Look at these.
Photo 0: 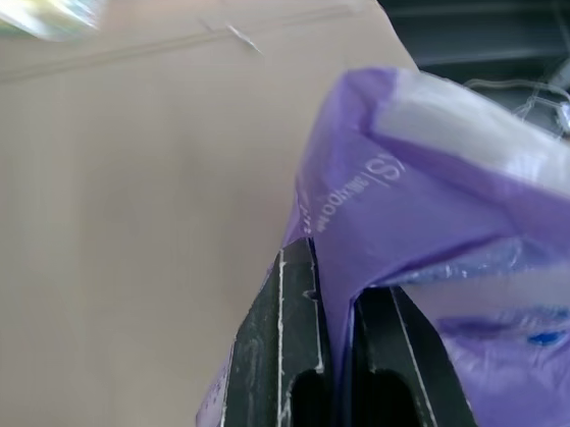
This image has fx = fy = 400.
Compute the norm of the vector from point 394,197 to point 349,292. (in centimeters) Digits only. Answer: 2.5
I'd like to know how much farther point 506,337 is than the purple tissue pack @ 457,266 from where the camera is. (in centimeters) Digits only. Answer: 2.4
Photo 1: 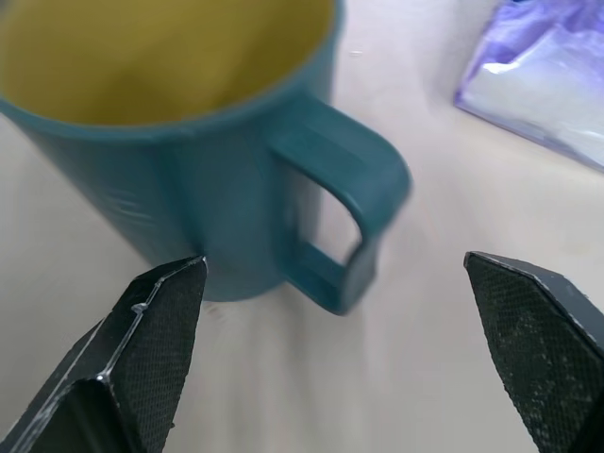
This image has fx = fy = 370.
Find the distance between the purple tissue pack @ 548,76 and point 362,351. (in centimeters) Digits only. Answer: 14.5
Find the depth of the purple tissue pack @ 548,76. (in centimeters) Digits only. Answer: 16.3
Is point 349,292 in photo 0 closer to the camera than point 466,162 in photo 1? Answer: yes
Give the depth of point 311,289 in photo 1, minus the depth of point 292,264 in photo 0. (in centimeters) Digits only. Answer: 5.3
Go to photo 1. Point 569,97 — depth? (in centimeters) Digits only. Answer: 16.2
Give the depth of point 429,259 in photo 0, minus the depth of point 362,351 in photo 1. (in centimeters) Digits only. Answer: -5.0
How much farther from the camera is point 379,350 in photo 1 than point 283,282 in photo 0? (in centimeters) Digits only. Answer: 5.3
